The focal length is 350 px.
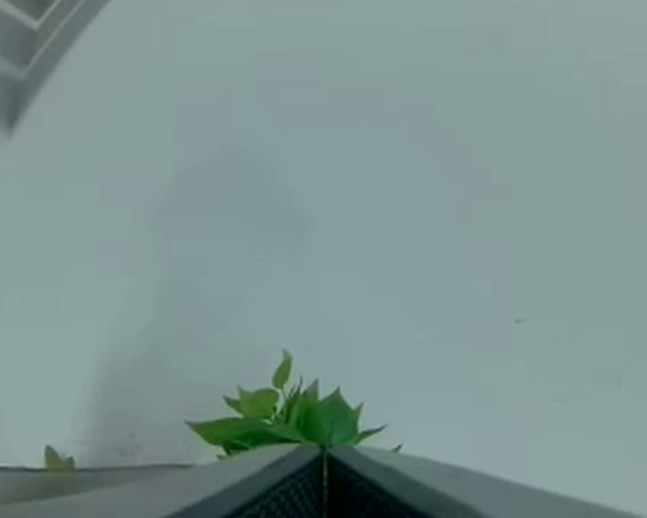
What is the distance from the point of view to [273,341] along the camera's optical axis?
463mm

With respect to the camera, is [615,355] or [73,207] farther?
[73,207]

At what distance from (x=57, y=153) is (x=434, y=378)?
807mm

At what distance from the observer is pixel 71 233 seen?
0.583 metres

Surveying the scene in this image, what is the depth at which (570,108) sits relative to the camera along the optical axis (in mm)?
399

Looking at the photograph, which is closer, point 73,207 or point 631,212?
point 631,212

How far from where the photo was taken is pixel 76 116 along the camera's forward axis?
2.034 feet

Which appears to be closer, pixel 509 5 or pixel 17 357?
pixel 509 5

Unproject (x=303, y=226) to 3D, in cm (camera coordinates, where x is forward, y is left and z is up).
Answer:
(47.0, 2.6, 4.4)

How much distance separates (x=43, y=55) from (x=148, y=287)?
2.428ft

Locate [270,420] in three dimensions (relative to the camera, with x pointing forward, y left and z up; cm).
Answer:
(34.7, 5.5, -16.8)

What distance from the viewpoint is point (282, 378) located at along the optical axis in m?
0.369

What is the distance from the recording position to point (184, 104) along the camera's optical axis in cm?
54.6

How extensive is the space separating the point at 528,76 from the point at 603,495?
0.567 m

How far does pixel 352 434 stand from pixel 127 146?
58.4 centimetres

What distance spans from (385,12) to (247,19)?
23.4 centimetres

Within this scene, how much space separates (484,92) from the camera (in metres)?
0.430

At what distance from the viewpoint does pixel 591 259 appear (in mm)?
376

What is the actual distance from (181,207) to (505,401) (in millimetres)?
523

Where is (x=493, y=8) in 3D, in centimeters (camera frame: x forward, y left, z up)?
(43.8, -25.2, 37.5)

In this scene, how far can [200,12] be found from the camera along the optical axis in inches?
22.29

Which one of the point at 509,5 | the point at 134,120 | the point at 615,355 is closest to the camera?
the point at 615,355

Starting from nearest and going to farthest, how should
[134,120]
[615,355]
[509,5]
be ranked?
[615,355] → [509,5] → [134,120]
